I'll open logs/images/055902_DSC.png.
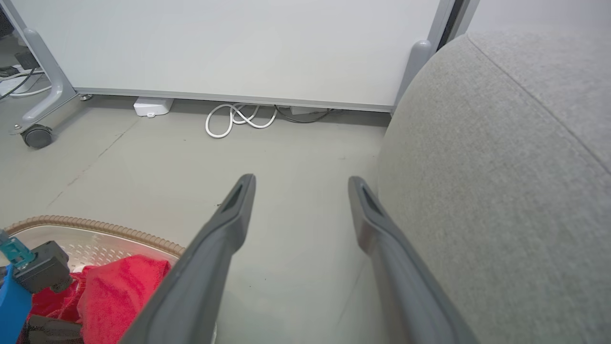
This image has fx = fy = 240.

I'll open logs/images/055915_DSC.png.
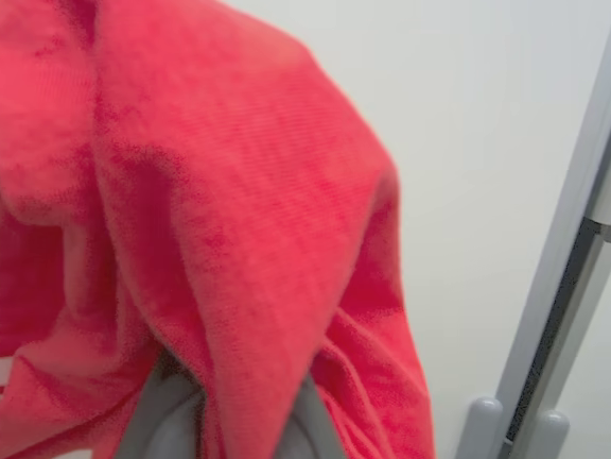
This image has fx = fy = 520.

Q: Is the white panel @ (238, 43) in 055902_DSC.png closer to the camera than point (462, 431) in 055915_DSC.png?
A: yes
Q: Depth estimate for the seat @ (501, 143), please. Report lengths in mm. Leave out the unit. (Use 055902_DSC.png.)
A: 141
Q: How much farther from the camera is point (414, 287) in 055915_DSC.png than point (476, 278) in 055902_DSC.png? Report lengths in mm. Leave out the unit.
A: 537
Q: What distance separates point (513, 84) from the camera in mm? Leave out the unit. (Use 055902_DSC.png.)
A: 157
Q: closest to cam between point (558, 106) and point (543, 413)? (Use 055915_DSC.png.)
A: point (558, 106)
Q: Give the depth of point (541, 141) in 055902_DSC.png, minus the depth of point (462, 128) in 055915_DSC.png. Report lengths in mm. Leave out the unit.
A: -492
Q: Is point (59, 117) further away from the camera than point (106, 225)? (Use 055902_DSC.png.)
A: yes
